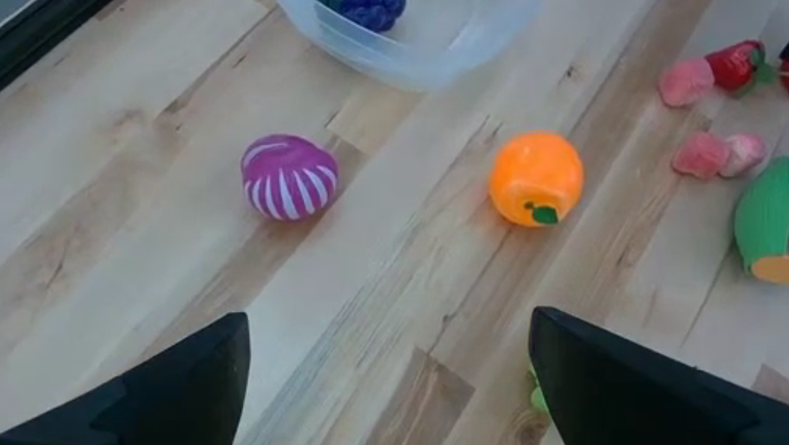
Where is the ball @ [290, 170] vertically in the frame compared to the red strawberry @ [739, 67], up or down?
down
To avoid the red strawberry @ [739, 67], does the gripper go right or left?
left
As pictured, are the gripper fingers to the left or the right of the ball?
right
